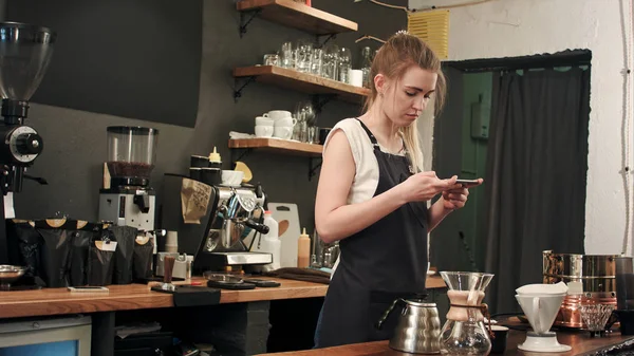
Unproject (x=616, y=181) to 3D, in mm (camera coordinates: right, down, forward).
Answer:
(1779, 19, 4699)

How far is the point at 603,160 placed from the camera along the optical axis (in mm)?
4746

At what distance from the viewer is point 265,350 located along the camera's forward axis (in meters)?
3.36

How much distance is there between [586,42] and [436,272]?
1.71 metres

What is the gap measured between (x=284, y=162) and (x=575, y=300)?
246 cm

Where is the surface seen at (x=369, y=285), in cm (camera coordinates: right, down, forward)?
(15, 31, 225)

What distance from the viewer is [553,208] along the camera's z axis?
517cm

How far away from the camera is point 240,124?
4.43 metres

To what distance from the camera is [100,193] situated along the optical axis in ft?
11.6

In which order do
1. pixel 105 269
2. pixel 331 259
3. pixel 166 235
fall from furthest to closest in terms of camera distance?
pixel 331 259, pixel 166 235, pixel 105 269

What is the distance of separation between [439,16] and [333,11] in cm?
83

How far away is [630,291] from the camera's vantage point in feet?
8.40

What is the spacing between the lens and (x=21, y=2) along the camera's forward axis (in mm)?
3334

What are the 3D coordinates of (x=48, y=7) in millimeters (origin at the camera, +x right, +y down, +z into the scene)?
(-1166, -737, 3430)

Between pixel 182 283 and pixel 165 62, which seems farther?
pixel 165 62

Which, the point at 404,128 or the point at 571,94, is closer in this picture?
the point at 404,128

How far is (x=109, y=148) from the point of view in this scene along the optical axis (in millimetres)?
3648

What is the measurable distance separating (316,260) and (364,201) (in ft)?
7.98

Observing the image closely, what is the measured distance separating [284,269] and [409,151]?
1.76 m

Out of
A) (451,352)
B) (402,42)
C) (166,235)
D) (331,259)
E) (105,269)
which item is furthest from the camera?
(331,259)

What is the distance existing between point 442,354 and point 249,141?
2.59 m

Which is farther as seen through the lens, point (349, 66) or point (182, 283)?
point (349, 66)

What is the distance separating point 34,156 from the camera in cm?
299
